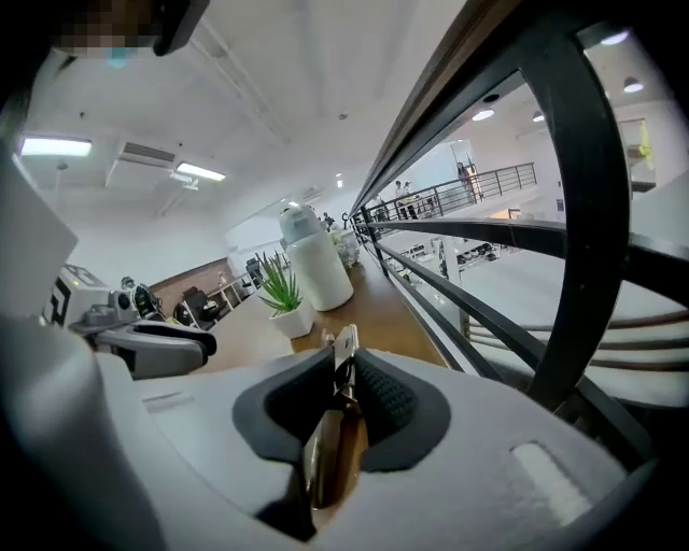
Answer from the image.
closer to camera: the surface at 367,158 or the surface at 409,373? The surface at 409,373
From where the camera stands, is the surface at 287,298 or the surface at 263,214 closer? The surface at 287,298
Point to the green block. Green block not visible
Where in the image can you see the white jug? 315,258
